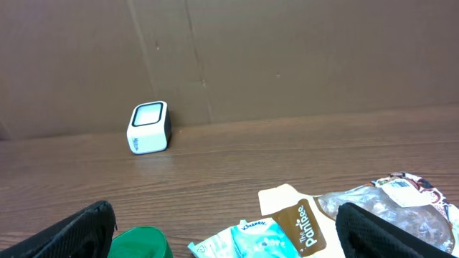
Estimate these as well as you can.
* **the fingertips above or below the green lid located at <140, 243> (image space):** above
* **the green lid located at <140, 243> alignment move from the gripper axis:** 8.1 cm to the left and 11.5 cm down
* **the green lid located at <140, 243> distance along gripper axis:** 7.8 cm
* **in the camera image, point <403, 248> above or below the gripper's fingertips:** below
